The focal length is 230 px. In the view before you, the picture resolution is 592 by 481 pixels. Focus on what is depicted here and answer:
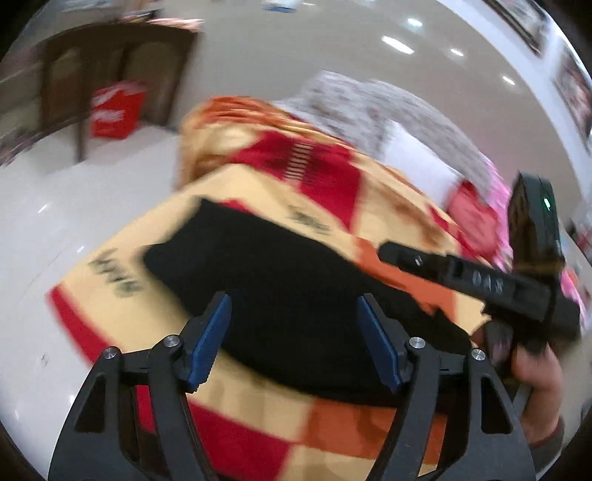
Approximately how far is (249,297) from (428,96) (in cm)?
133.4

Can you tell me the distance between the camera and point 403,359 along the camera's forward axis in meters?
0.065

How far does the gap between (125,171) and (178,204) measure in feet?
3.463

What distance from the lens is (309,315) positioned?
193 mm

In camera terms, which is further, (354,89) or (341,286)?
(354,89)

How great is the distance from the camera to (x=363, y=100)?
839mm

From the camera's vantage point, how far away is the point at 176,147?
1.245 meters

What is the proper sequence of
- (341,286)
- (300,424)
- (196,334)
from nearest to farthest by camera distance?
(196,334)
(300,424)
(341,286)

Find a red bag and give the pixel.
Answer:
[114,111]

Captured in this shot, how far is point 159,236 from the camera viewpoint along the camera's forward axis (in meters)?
0.206

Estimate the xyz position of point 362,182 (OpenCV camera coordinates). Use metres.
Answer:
(0.127, -0.110, 0.394)

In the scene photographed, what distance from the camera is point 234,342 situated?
0.527 ft

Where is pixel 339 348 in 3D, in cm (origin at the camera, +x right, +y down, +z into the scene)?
(3.9, 9.1, 17.8)

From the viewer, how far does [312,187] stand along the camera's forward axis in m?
0.390

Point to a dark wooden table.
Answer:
[122, 70]

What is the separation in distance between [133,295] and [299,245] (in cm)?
17.1

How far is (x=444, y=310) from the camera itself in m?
0.333

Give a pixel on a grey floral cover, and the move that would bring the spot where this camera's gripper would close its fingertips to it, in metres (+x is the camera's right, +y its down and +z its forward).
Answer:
(370, 100), offset (0.345, -0.673, 0.708)

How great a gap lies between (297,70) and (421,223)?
45.89 inches

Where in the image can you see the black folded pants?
(296,288)

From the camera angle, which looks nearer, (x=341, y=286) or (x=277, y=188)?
(x=341, y=286)
